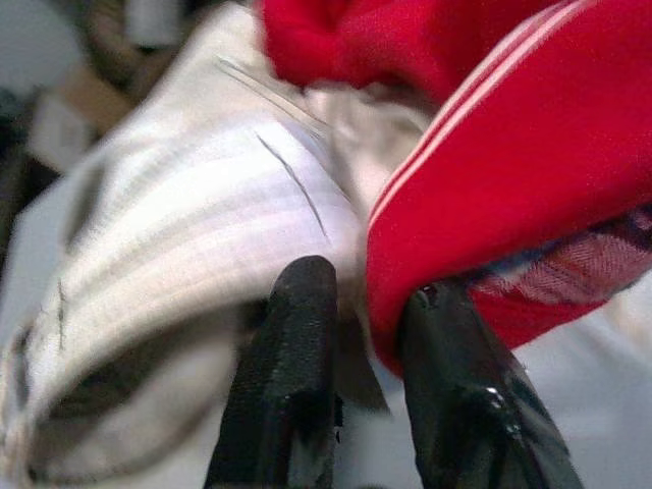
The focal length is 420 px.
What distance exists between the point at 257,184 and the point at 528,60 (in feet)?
0.235

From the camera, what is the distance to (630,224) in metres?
0.082

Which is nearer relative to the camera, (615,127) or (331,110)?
(615,127)

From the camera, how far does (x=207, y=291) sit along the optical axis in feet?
0.309

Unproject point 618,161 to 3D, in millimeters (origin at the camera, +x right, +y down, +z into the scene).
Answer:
(48, -14, 69)

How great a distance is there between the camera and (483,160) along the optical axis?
84mm

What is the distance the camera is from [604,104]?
7.2 centimetres

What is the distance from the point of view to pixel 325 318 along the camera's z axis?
0.070 metres

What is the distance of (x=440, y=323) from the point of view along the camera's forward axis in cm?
6.9

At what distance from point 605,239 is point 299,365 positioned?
69 mm

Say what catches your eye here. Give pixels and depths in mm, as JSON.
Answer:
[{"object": "red garment", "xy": [530, 131], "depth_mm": 80}]

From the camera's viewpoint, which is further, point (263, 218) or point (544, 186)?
point (263, 218)

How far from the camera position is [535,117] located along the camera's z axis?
8.0 cm

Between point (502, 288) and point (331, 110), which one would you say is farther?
point (331, 110)

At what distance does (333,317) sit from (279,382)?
0.055 feet

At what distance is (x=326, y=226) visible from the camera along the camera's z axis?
10.8 centimetres

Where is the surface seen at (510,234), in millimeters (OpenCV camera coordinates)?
(33, -2, 76)
